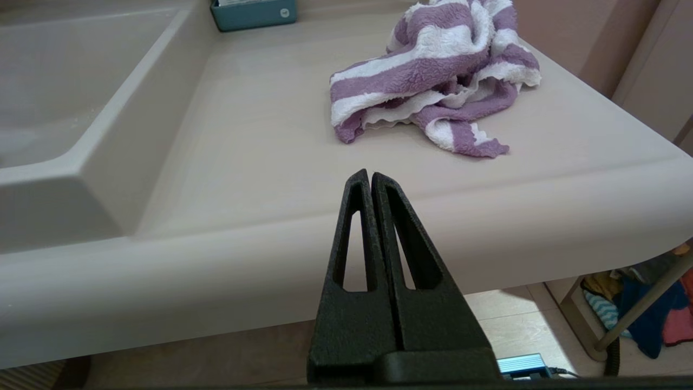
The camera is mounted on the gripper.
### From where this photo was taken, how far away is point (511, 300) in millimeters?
999

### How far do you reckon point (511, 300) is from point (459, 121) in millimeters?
895

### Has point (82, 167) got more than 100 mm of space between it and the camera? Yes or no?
Yes.

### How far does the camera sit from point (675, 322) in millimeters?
878

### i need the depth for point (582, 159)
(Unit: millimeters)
243

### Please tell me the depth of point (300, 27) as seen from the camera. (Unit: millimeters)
447

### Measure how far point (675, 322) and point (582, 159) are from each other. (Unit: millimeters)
984

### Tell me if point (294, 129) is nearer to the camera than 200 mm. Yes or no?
No.

